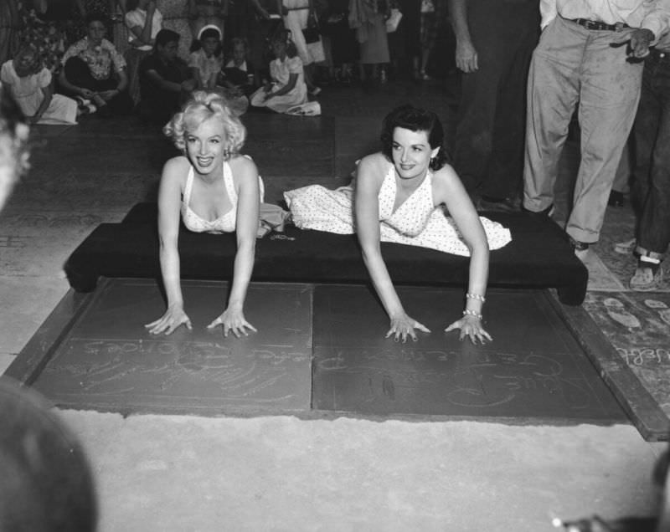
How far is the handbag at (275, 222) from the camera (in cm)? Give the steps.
Opposite edges: (262, 202), (262, 237)
Actual span ≈ 18.9 cm
Apparent span = 237 − 202 = 35 px
Focal length ≈ 820 px
Distance = focal length × actual span / apparent span = 820 × 18.9 / 35 = 442.8 cm
